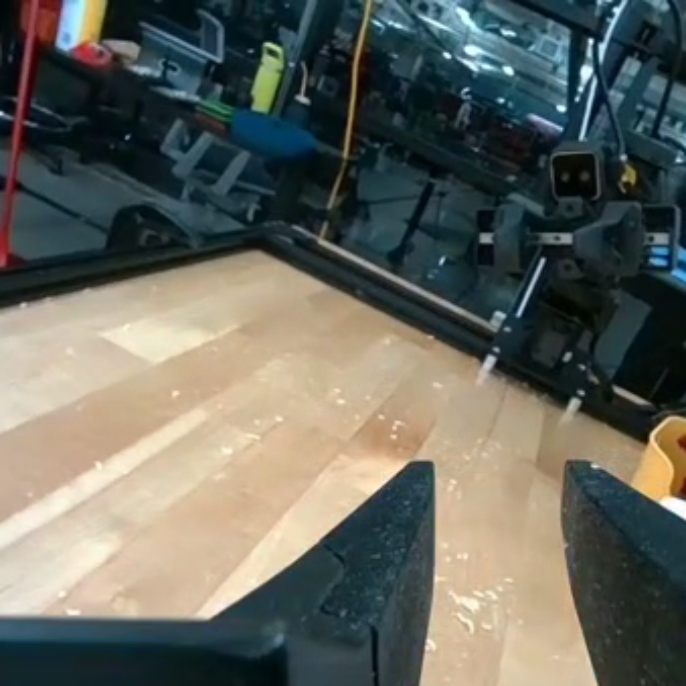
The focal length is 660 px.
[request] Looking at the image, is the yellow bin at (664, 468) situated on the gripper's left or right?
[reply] Right.
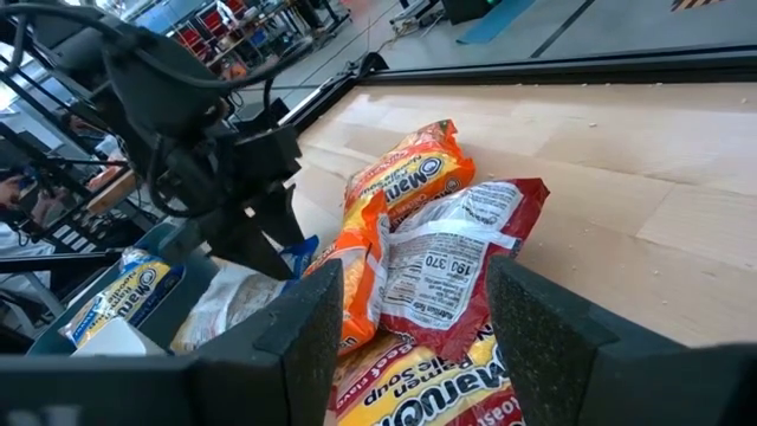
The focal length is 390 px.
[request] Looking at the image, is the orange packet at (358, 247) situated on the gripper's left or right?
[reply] Left.
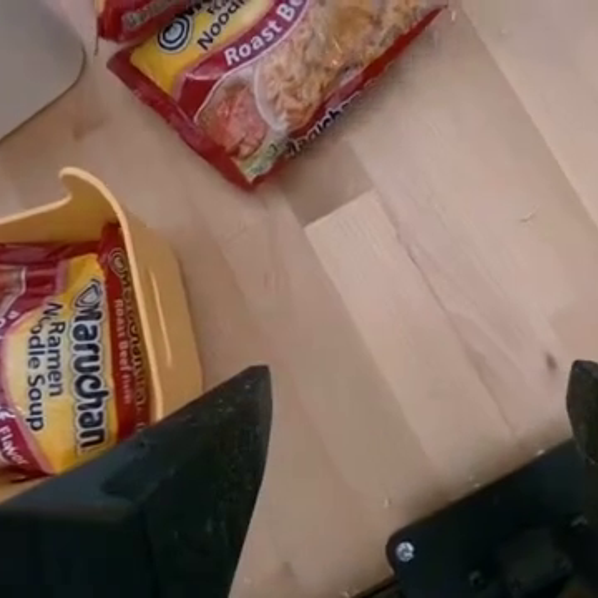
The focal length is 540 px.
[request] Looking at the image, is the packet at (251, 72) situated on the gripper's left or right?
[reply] Left.
